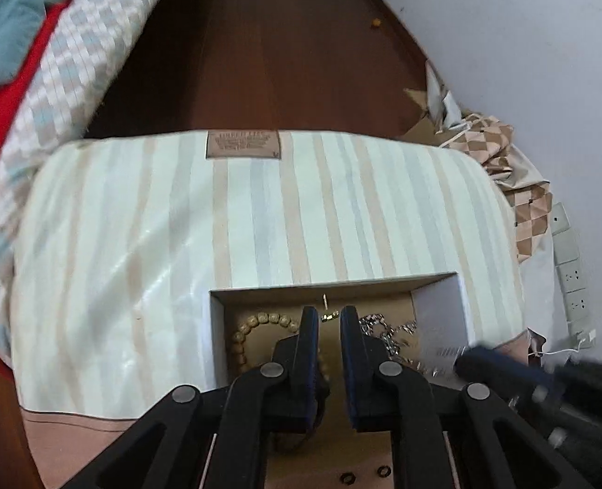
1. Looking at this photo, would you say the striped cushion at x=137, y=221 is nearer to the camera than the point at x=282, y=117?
yes
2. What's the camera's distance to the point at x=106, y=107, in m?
approximately 0.758 meters
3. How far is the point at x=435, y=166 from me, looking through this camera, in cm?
approximately 30.6 centimeters
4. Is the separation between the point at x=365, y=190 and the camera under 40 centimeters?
yes
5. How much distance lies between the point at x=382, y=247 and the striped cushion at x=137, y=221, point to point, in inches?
approximately 9.1 inches
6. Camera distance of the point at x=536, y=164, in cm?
approximately 63.8 centimeters
